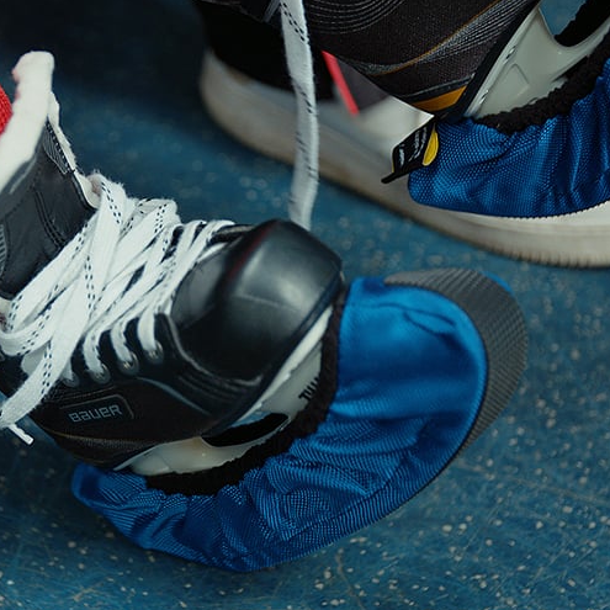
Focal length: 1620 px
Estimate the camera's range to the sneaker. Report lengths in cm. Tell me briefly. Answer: Maybe 95.5 cm.
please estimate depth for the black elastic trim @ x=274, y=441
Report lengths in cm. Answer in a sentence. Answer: The camera is 75.9 cm from the black elastic trim @ x=274, y=441.
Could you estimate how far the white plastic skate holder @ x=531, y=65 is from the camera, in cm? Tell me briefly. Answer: 82.9 cm or so.
